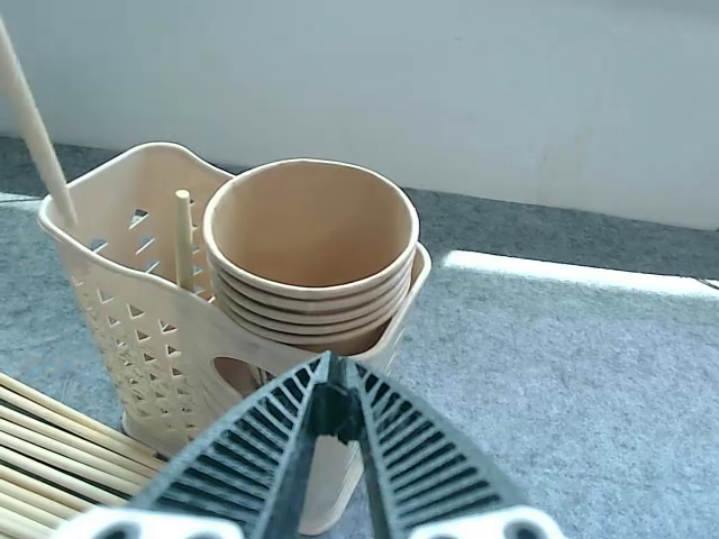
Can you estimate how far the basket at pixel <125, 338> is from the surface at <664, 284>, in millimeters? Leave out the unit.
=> 460
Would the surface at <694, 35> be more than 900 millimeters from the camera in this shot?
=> no
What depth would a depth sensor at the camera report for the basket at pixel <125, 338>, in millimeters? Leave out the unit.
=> 221
